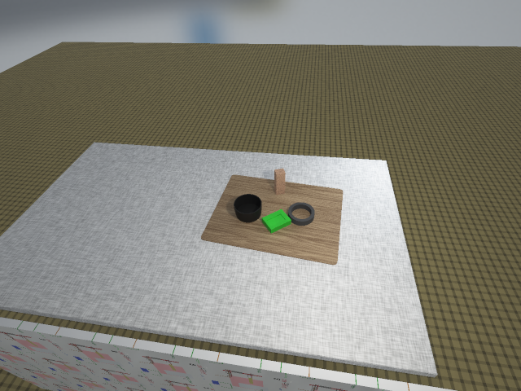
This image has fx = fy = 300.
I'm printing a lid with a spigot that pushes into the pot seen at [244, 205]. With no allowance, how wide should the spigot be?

0.101 m

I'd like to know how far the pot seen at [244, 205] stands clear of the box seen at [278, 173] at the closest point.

0.095 m

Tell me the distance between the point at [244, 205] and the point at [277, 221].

0.159 m

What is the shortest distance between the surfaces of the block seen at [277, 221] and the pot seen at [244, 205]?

0.018 m

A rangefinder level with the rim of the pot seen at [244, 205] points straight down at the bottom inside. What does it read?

0.046 m

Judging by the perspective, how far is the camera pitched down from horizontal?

44 degrees

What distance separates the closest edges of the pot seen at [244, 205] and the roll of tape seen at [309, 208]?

0.102 m

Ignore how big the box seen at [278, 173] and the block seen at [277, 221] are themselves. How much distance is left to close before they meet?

0.102 m

